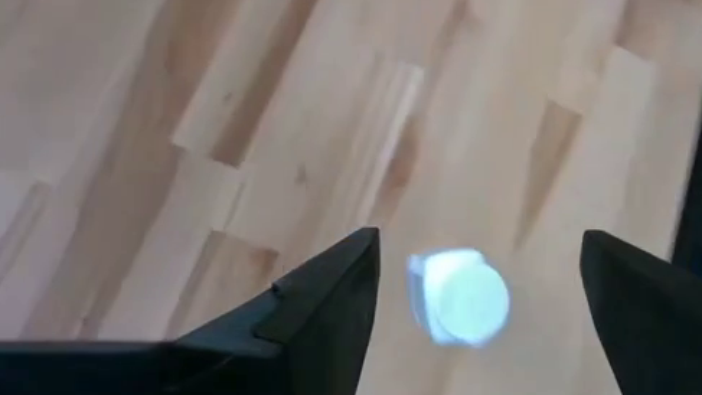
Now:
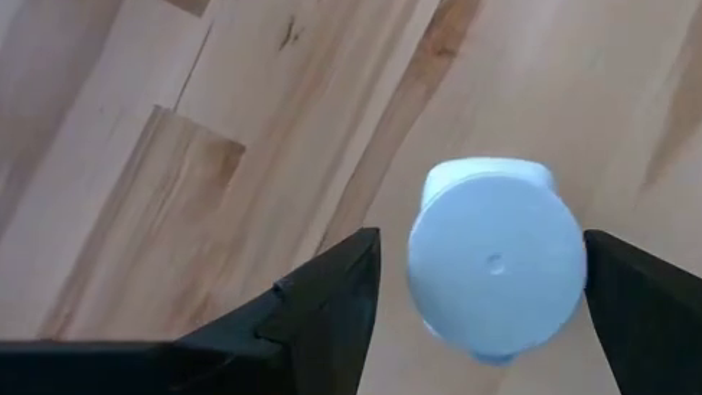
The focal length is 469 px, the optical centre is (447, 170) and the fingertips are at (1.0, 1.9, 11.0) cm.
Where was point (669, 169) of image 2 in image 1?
[528, 236]
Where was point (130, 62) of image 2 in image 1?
[188, 202]
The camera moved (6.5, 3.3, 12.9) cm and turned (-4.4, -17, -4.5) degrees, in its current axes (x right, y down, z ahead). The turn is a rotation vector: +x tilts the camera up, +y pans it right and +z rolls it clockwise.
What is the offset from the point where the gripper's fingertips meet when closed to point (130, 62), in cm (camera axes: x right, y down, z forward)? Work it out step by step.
Match in image 1: (188, 202)
Lens distortion: small
Corrected for the turn = (188, 202) rotated by (4.4, 17, 4.5) degrees = (348, 151)
Shift in x = 348 − 130 = 218 px
Pixels from centre = 348 − 447 = -99 px
Depth = (focal length × move right − pixels from centre × move ahead) / shift = (469 × 6.5 − (-99) × 12.9) / 218 = (3048.5 − (-1277.1)) / 218 = 4325.6 / 218 = 19.8 cm
Right of the camera ≈ -13.5 cm
Down from the camera ≈ -4.7 cm
Offset = (right, down, depth) − fingertips = (-13.5, -4.7, 19.8) − (1.0, 1.9, 11.0) = (-14.5, -6.6, 8.8) cm
If I closed now, would that point be between the fingertips? no
